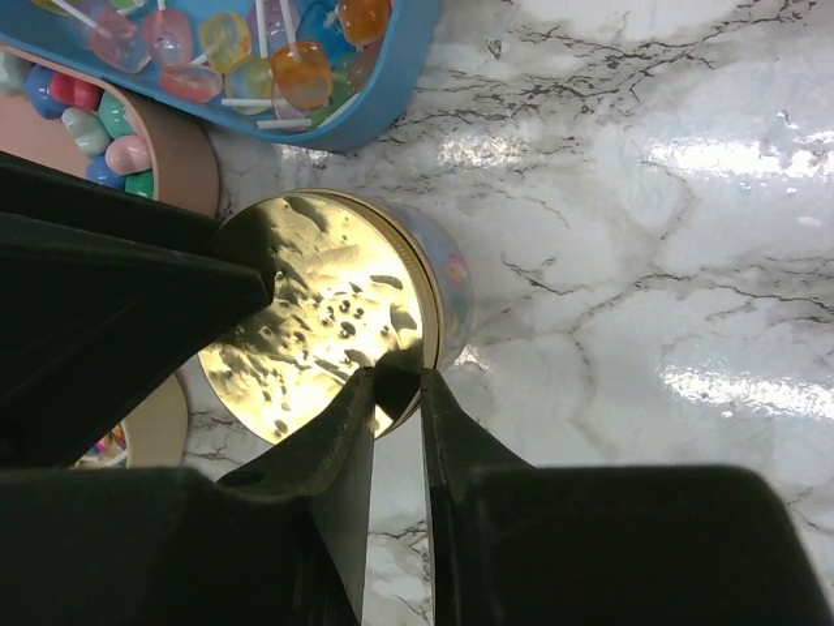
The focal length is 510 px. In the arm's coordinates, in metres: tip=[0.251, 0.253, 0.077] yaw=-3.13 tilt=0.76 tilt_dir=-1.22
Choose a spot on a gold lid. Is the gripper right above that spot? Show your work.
Gold lid: pixel (343, 309)
Spot straight below the gripper: (399, 383)
Error right in the picture ≈ -0.015 m
Error up in the picture ≈ 0.022 m
Picture right, in the arm's axes = (cos(yaw), sin(yaw)) = (cos(-3.13), sin(-3.13)) = (-1.000, -0.012)
Picture up, in the arm's axes = (-sin(yaw), cos(yaw)) = (0.012, -1.000)
Move = error right * picture right + error up * picture up = -0.015 * (-1.000, -0.012) + 0.022 * (0.012, -1.000) = (0.015, -0.022) m
Target = tip + move = (0.251, 0.253) + (0.015, -0.022) = (0.266, 0.231) m
Length of the move = sqrt(0.015^2 + (-0.022)^2) = 0.027 m
Lined up (within 0.02 m)? 0.027 >= 0.02, so no
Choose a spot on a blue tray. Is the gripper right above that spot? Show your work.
Blue tray: pixel (35, 31)
Spot straight below the gripper: (399, 383)
Error right in the picture ≈ -0.168 m
Error up in the picture ≈ 0.127 m
Picture right, in the arm's axes = (cos(yaw), sin(yaw)) = (cos(-3.13), sin(-3.13)) = (-1.000, -0.012)
Picture up, in the arm's axes = (-sin(yaw), cos(yaw)) = (0.012, -1.000)
Move = error right * picture right + error up * picture up = -0.168 * (-1.000, -0.012) + 0.127 * (0.012, -1.000) = (0.170, -0.125) m
Target = tip + move = (0.251, 0.253) + (0.170, -0.125) = (0.421, 0.128) m
Length of the move = sqrt(0.170^2 + (-0.125)^2) = 0.211 m
Lined up (within 0.02 m)? 0.211 >= 0.02, so no
